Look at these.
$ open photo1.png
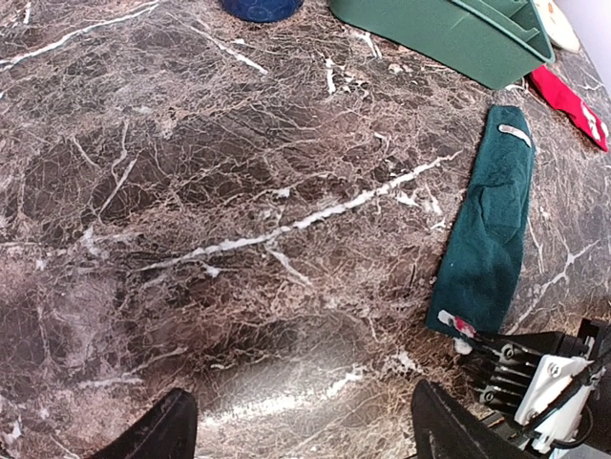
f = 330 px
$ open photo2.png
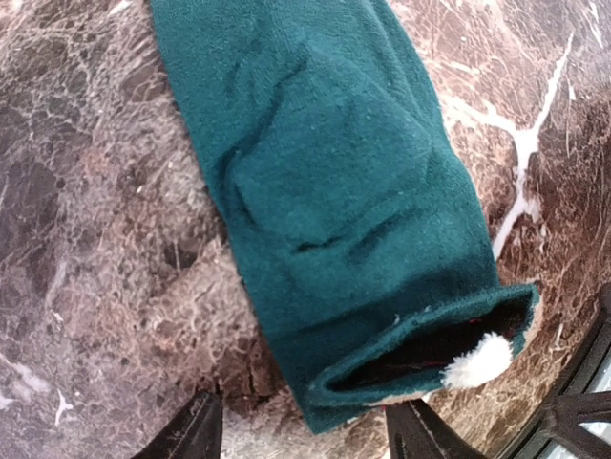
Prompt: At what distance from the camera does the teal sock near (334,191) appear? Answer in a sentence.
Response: The camera is 8.4 centimetres from the teal sock near (334,191).

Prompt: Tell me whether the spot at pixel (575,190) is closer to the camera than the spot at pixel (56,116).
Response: no

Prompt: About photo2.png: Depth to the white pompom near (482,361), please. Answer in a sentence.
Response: I'd say 7.0 centimetres.

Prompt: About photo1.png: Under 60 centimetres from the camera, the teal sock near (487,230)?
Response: yes

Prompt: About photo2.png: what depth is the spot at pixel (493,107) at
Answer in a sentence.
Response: It's roughly 10.7 centimetres from the lens.

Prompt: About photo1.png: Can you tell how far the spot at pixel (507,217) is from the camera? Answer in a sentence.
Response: The depth is 23.9 centimetres.

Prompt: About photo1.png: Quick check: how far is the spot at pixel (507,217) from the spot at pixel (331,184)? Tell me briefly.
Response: Close to 15.5 centimetres.

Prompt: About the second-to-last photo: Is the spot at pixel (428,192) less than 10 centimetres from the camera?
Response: no

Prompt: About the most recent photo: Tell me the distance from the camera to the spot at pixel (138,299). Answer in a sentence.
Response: It's roughly 8.9 centimetres from the lens.

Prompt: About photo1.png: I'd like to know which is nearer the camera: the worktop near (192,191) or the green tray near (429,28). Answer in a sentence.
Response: The nearer one is the worktop.

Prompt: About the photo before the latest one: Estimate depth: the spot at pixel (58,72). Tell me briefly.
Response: Roughly 20.1 centimetres.

